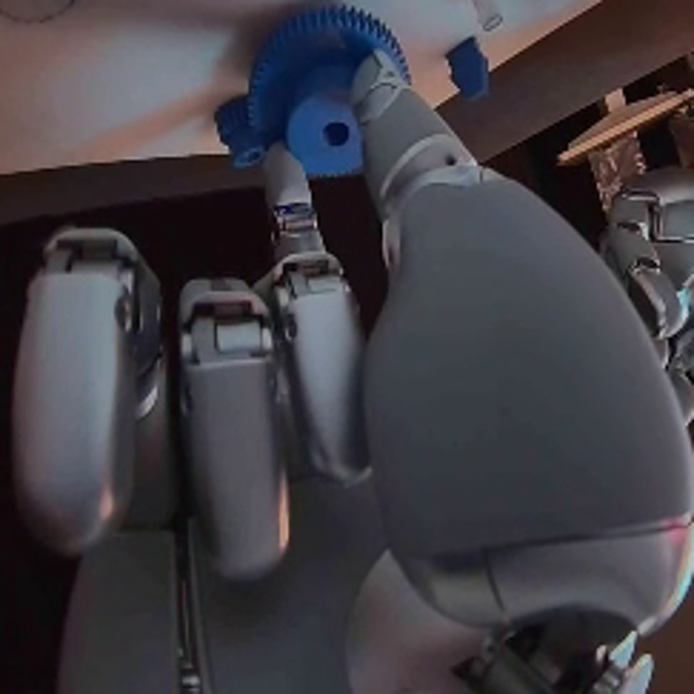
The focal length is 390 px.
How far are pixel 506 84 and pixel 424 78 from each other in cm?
11.6

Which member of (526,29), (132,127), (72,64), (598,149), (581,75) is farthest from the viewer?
(598,149)

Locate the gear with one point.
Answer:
(301, 87)

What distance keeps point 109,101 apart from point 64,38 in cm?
3.7

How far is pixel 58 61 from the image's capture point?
0.08 metres

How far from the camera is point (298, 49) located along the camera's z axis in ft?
0.36

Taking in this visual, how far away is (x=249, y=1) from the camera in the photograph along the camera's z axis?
95mm

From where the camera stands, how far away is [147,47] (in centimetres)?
9.5

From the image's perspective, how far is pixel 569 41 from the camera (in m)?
0.21

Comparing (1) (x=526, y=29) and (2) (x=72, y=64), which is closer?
(2) (x=72, y=64)

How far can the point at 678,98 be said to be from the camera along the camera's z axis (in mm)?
886

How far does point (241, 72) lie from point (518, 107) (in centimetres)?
32.7

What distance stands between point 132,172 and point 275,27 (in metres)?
0.12

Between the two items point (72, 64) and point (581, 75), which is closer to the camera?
point (72, 64)

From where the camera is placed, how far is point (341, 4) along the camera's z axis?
4.40 inches

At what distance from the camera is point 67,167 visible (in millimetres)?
148

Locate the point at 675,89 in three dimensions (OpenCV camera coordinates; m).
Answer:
(1.197, -0.690, 0.932)

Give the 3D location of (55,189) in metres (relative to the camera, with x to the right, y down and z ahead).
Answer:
(-0.152, -0.056, 0.161)
